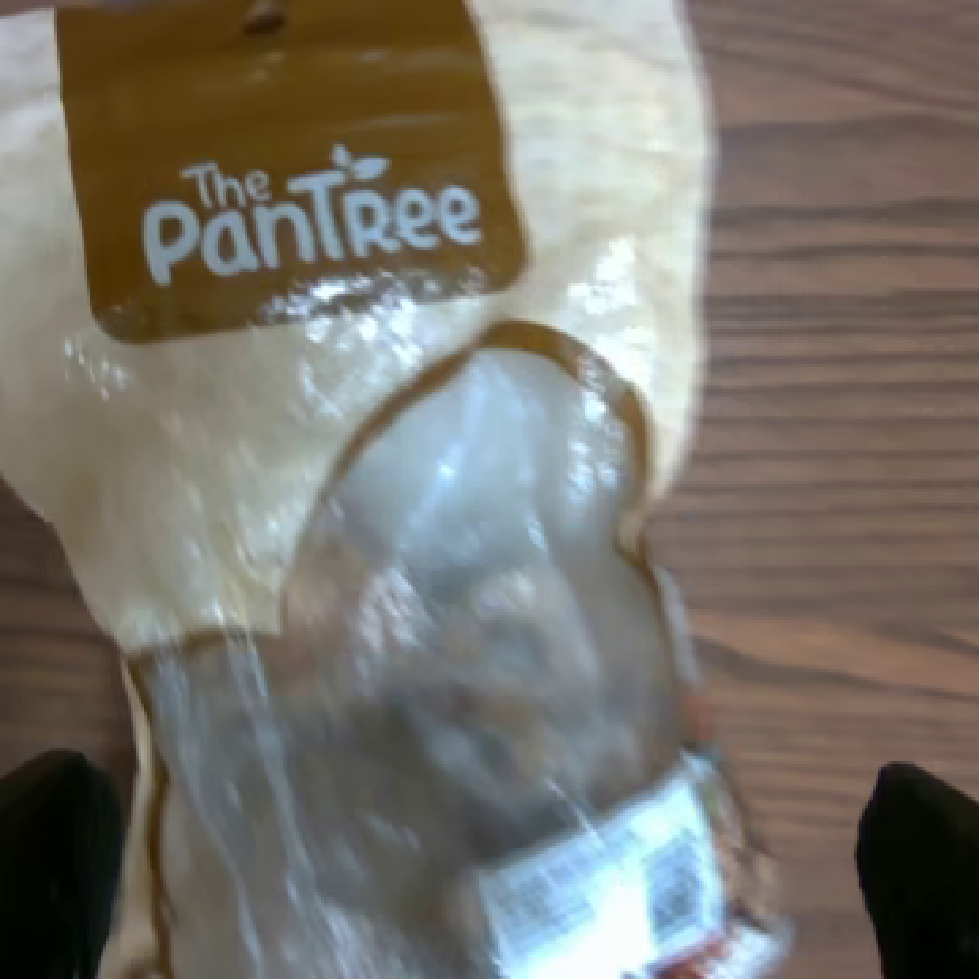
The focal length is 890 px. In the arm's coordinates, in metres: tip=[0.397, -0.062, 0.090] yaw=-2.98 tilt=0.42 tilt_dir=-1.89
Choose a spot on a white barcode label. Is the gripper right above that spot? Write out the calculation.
White barcode label: at (607, 901)
Going straight down, the gripper lands at: (406, 662)
Error right in the picture ≈ 0.038 m
Error up in the picture ≈ -0.048 m
Picture right, in the arm's axes = (cos(yaw), sin(yaw)) = (cos(-2.98), sin(-2.98)) = (-0.987, -0.161)
Picture up, in the arm's axes = (-sin(yaw), cos(yaw)) = (0.161, -0.987)
Move = error right · picture right + error up · picture up = 0.038 · (-0.987, -0.161) + (-0.048) · (0.161, -0.987) = (-0.045, 0.041) m
Goal = tip + move = (0.397, -0.062) + (-0.045, 0.041) = (0.352, -0.021) m
Length of the move = √((-0.045)² + 0.041²) = 0.061 m
Lined up (within 0.02 m)? 0.061 ≥ 0.02, so no
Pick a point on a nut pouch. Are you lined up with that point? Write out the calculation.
Nut pouch: at (270, 270)
Going straight down, the gripper lands at: (406, 662)
Error right in the picture ≈ -0.022 m
Error up in the picture ≈ 0.063 m
Picture right, in the arm's axes = (cos(yaw), sin(yaw)) = (cos(-2.98), sin(-2.98)) = (-0.987, -0.161)
Picture up, in the arm's axes = (-sin(yaw), cos(yaw)) = (0.161, -0.987)
Move = error right · picture right + error up · picture up = -0.022 · (-0.987, -0.161) + 0.063 · (0.161, -0.987) = (0.032, -0.059) m
Goal = tip + move = (0.397, -0.062) + (0.032, -0.059) = (0.429, -0.121) m
Length of the move = √(0.032² + (-0.059)²) = 0.067 m
Lined up (within 0.02 m)? 0.067 ≥ 0.02, so no
